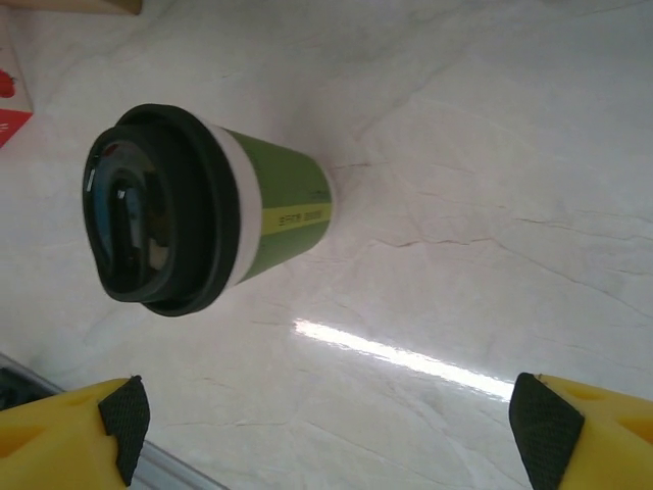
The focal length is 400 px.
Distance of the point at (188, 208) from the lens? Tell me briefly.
Somewhere near 14.5 cm.

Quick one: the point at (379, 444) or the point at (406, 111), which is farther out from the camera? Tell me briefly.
Looks like the point at (379, 444).

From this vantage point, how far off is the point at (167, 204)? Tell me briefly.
It's 14.3 cm away.

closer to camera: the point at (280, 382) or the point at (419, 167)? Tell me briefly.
That's the point at (419, 167).

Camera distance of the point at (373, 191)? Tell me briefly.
Approximately 24.3 cm.

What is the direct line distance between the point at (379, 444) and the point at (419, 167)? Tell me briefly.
I get 18.0 cm.

